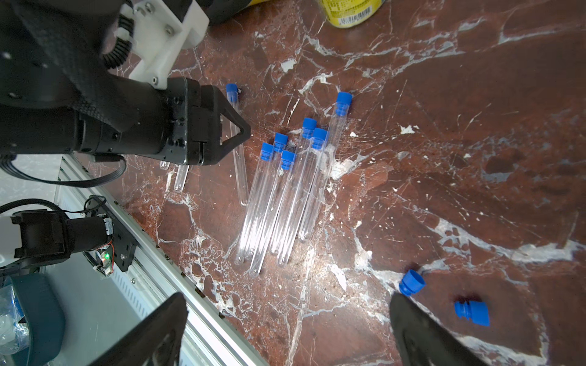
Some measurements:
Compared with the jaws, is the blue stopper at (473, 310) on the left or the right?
right
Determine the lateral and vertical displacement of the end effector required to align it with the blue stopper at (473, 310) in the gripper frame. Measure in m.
0.152 right, 0.073 down
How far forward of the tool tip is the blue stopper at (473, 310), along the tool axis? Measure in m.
0.046
